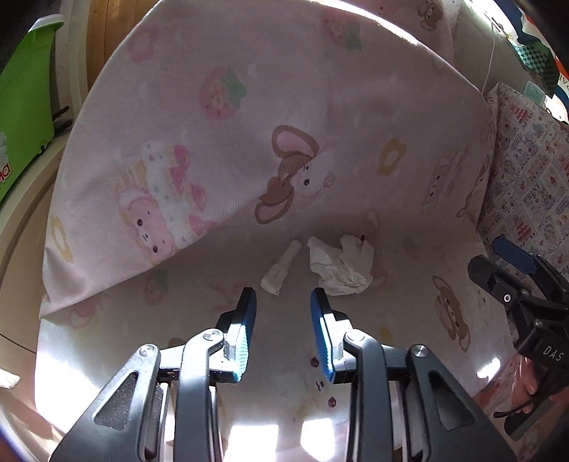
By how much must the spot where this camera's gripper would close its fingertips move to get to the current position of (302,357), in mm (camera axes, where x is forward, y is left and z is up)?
(8, -14, -50)

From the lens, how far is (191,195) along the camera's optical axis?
12.3cm

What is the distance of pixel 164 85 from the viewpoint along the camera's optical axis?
3.40 inches

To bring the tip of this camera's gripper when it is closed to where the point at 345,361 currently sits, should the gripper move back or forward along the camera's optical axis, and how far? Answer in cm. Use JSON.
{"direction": "back", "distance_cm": 6.1}

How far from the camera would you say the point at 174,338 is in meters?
0.128

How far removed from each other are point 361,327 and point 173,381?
0.144 m

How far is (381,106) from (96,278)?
9.04 inches

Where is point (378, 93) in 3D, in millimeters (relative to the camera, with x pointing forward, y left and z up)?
(109, -62, 93)

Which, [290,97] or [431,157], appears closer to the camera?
[290,97]

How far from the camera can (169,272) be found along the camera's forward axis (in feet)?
0.510

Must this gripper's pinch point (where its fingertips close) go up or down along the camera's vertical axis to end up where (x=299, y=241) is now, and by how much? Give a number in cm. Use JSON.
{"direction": "up", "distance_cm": 3.1}

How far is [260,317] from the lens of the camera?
152 mm

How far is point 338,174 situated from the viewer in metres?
0.160

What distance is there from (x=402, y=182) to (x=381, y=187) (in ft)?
0.077

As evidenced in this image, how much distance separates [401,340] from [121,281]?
0.762 ft

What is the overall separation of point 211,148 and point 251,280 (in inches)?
4.06

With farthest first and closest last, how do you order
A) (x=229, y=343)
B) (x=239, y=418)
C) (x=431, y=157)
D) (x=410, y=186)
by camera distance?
1. (x=410, y=186)
2. (x=431, y=157)
3. (x=239, y=418)
4. (x=229, y=343)

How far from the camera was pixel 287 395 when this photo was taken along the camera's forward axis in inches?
4.67

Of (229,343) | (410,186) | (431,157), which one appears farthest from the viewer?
(410,186)

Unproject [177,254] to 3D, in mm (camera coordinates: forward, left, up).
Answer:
(161, 85, -14)

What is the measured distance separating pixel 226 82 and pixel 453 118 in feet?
0.587

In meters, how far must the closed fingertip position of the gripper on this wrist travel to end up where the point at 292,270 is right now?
0.053

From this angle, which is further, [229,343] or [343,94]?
[343,94]

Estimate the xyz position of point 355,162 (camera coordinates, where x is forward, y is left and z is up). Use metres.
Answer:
(0.152, -0.055, 0.056)

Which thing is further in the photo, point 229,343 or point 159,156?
point 159,156

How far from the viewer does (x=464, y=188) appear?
19.7 cm

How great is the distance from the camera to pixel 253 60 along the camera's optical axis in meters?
0.091
